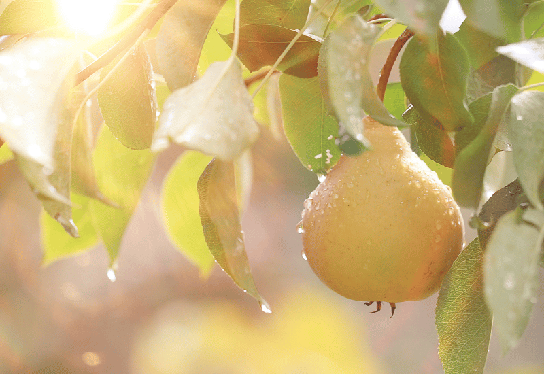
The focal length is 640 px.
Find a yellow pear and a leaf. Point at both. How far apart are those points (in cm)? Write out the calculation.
Yellow pear: at (382, 223), depth ≈ 25.8 cm
Leaf: at (225, 224), depth ≈ 25.0 cm
Gap across the image ≈ 6.3 cm
Depth gap = 25.8 − 25.0 = 0.8 cm
Distance = √(gap across the image² + depth gap²) = √(6.3² + 0.8²) = 6.4 cm
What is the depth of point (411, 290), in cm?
26.4
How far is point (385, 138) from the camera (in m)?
0.282
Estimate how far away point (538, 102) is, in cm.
21.1
